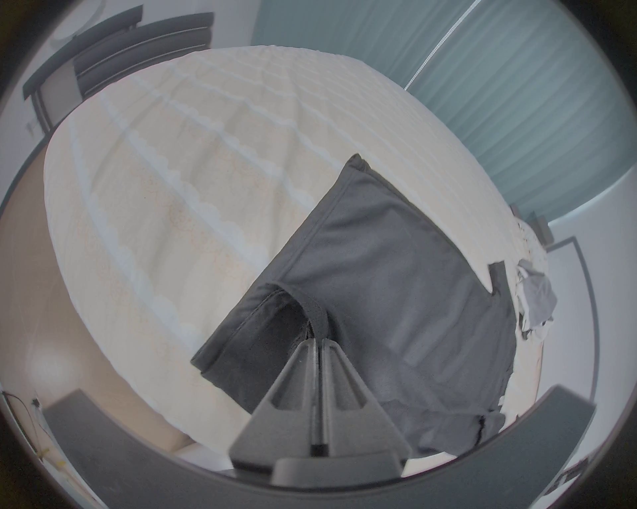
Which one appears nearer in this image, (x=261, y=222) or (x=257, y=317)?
(x=257, y=317)

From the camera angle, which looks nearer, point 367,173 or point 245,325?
point 245,325

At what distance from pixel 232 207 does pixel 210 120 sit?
140mm

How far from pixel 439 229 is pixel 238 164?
286 millimetres

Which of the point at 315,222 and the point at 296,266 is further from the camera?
the point at 315,222

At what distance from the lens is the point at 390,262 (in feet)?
0.568

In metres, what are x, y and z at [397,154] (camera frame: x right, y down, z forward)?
(0.149, -0.188, 0.278)

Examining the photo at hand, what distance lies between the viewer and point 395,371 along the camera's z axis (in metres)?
0.135

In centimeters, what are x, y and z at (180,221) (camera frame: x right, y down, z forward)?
(-11.3, -2.7, 11.7)

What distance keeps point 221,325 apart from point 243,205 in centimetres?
9.9

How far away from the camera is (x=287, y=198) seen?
0.161 m

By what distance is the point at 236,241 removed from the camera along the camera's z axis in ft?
0.429

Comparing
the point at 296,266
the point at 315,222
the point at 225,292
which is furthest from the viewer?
the point at 315,222

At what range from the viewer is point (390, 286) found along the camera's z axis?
0.162m

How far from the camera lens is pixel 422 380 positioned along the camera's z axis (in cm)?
14.0

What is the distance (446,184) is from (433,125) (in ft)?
1.617

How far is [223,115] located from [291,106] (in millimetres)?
106

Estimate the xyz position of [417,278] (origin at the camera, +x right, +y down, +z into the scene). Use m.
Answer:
(0.114, 0.027, 0.180)

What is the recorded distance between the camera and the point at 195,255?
4.53 inches

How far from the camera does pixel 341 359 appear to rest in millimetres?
68

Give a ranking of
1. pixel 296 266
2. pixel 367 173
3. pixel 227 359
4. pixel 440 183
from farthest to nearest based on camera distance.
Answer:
pixel 440 183 > pixel 367 173 > pixel 296 266 > pixel 227 359

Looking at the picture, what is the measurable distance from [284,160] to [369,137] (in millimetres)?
184

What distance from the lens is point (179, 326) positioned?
96mm
